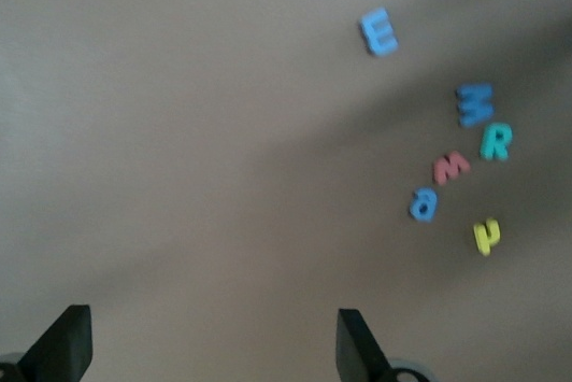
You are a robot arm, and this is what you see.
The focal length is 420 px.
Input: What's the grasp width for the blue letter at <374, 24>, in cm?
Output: Roughly 3 centimetres
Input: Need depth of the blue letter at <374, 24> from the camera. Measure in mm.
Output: Roughly 384 millimetres
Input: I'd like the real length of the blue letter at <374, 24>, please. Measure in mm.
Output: Roughly 40 millimetres
